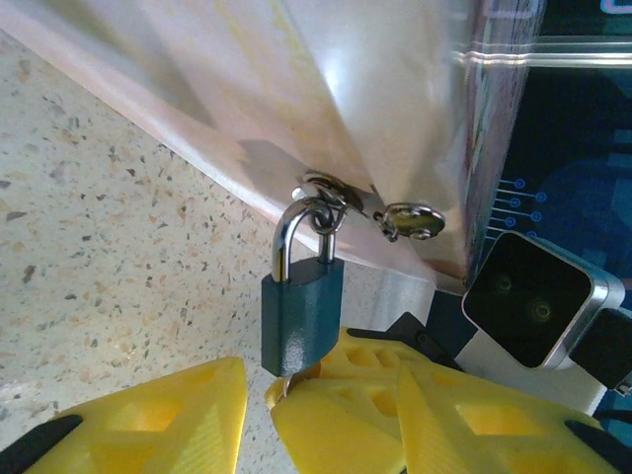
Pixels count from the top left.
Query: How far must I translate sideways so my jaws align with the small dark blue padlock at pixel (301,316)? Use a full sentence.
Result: Compared with the fingertips, the small dark blue padlock at pixel (301,316) sits off to the side by 0.2 in to the left.
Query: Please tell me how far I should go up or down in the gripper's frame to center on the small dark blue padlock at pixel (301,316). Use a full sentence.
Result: In the gripper's frame, the small dark blue padlock at pixel (301,316) sits relative to its pointing line, up or down, at 0.5 in up.
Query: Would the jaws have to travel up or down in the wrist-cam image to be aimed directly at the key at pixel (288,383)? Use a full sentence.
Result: Judging by the wrist camera, the tool tip reaches alignment with the key at pixel (288,383) by moving down.
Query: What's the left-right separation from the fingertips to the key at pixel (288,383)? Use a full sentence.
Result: The left-right offset of the key at pixel (288,383) with respect to the end effector is 0.3 in to the left.
